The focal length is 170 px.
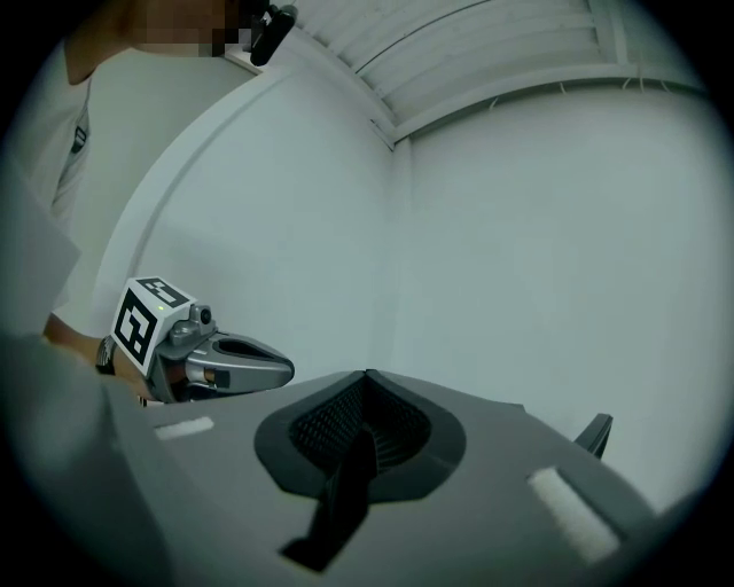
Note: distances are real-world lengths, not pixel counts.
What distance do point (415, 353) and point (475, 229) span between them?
596 millimetres

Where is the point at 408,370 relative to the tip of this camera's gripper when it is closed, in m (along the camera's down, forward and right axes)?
(0.285, 0.562, 0.176)

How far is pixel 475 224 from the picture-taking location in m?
0.68

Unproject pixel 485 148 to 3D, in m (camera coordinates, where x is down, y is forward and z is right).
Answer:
(-0.823, 0.726, 0.686)

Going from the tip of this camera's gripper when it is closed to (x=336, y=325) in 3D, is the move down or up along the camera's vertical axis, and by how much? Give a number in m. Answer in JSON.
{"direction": "down", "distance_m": 0.090}

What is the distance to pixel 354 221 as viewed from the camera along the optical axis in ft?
2.67

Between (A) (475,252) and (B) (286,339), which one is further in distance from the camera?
(A) (475,252)

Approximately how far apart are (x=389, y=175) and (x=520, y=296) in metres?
1.11

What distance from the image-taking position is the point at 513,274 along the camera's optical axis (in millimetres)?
525

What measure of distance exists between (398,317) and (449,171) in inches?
35.55

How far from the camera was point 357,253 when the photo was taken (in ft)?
2.63

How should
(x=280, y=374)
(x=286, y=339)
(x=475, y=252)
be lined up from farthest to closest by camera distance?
(x=475, y=252) > (x=286, y=339) > (x=280, y=374)

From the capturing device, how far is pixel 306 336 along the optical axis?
578 millimetres

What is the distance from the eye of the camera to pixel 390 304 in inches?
31.93

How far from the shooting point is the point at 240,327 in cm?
42.3

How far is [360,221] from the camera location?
84.1 centimetres

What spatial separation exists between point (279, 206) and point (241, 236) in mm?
178

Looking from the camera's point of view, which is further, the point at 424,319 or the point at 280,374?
the point at 424,319

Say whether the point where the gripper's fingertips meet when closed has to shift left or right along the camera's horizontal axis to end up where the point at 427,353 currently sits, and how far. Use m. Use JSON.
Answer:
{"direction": "right", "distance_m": 0.243}

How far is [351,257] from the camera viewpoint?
0.77m

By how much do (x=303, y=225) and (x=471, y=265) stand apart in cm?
68.5

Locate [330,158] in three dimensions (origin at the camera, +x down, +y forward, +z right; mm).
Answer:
(-652, 736, -186)

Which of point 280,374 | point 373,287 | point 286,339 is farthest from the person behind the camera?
point 373,287

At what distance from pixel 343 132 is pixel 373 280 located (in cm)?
91.3

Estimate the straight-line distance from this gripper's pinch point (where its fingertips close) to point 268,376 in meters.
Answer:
0.10

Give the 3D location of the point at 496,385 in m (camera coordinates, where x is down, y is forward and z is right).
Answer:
(0.320, 0.453, 0.424)

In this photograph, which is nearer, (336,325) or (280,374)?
(280,374)
